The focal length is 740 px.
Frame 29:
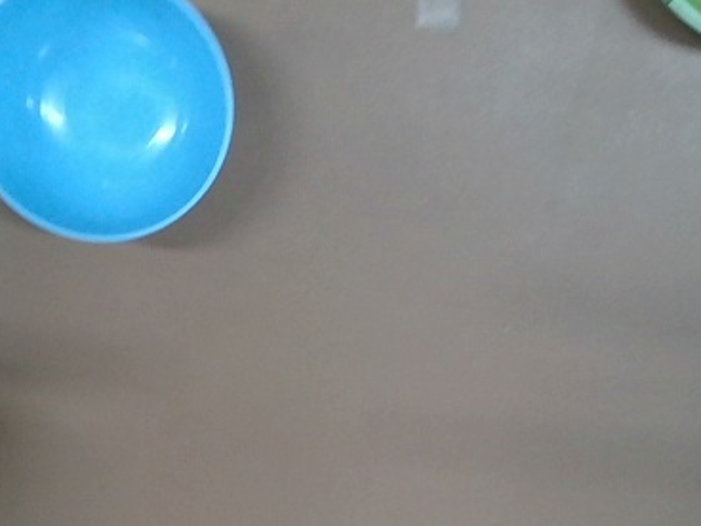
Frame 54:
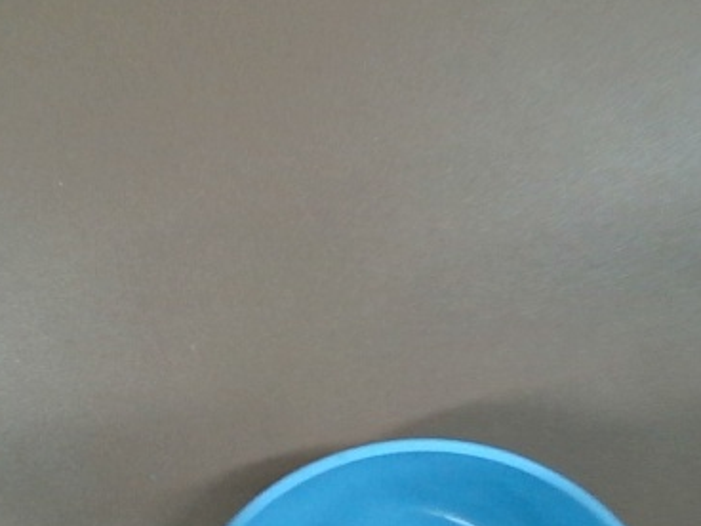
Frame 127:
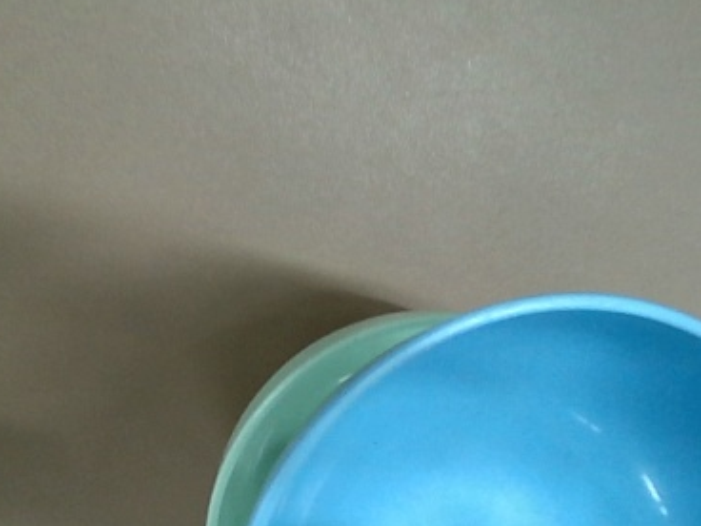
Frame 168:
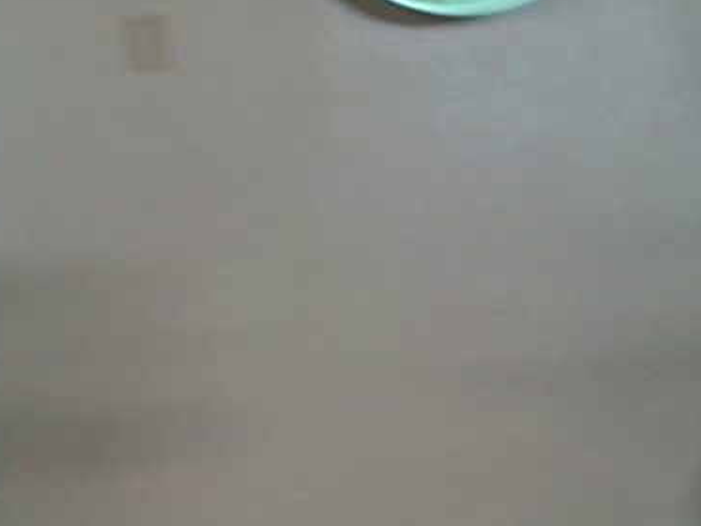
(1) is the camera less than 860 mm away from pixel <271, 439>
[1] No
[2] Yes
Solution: 2
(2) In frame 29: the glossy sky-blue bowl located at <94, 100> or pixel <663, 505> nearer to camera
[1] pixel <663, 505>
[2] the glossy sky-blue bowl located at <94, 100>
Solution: 2
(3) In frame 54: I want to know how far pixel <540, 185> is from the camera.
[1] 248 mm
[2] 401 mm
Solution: 1
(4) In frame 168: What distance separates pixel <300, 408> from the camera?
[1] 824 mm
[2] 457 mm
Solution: 2
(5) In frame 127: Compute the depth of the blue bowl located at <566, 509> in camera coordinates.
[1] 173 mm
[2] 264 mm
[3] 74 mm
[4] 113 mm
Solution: 1
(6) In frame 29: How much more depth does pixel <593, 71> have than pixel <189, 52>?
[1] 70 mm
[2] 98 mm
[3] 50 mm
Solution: 1
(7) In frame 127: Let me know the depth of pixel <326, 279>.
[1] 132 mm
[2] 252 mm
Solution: 2
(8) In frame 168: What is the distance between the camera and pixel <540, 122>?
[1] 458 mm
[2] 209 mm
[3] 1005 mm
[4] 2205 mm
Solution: 1
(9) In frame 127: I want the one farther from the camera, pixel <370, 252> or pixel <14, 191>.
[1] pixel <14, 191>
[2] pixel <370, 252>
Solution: 2
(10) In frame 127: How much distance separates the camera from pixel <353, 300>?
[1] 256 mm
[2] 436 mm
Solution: 1
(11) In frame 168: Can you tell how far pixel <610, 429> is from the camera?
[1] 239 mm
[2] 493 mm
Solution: 2
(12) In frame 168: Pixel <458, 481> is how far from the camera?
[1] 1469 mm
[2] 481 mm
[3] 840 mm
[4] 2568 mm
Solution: 2
